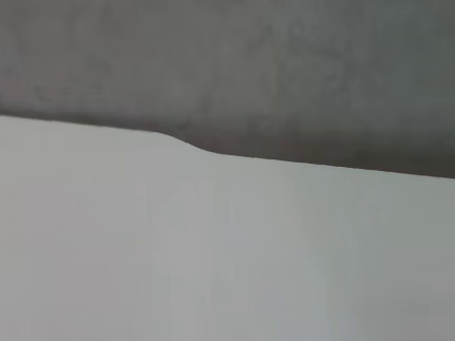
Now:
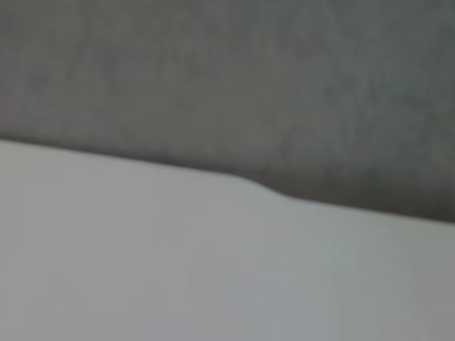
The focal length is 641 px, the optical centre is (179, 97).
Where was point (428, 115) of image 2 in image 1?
[347, 64]
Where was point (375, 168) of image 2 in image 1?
[296, 117]
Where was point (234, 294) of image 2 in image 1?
[144, 261]
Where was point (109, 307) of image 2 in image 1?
[11, 287]
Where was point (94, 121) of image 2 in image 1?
[4, 82]
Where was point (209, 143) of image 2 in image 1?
[127, 99]
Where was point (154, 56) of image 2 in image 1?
[62, 12]
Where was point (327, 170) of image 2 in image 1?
[249, 121]
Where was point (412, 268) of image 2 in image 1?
[326, 221]
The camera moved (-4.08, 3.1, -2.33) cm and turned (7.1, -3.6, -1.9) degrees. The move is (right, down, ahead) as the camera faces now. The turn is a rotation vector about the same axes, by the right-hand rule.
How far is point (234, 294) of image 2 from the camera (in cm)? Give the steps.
In image 1: (144, 261)
Lens distortion: small
With the camera's turn undone = (144, 261) rotated by (-7.1, 3.6, 1.9) degrees = (177, 348)
Parallax in x = 177 - 234 = -57 px
Pixels from centre = 177 - 179 = -2 px
Depth = (focal length × move right - pixels from centre × move ahead) / parallax = (641 × (-4.08) - (-2) × (-2.33)) / (-57) = (-2615.28 - 4.66) / (-57) = -2619.94 / (-57) = 46.0 cm
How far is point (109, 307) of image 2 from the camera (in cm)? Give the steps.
In image 1: (11, 287)
Lens distortion: small
With the camera's turn undone = (11, 287) rotated by (-7.1, 3.6, 1.9) degrees = (39, 368)
Parallax in x = 39 - 109 = -70 px
Pixels from centre = 39 - 179 = -140 px
Depth = (focal length × move right - pixels from centre × move ahead) / parallax = (641 × (-4.08) - (-140) × (-2.33)) / (-70) = (-2615.28 - 326.2) / (-70) = -2941.48 / (-70) = 42.0 cm
